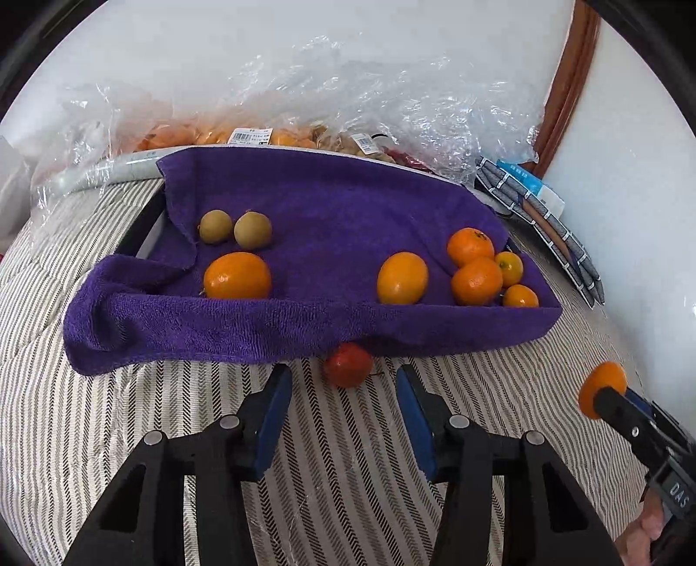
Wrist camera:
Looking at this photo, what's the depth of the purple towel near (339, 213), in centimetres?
roughly 23.2 centimetres
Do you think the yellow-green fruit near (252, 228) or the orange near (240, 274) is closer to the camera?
the orange
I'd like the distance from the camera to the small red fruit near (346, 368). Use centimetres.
roughly 12.2 centimetres
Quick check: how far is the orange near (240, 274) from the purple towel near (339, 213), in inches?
roughly 5.2 inches
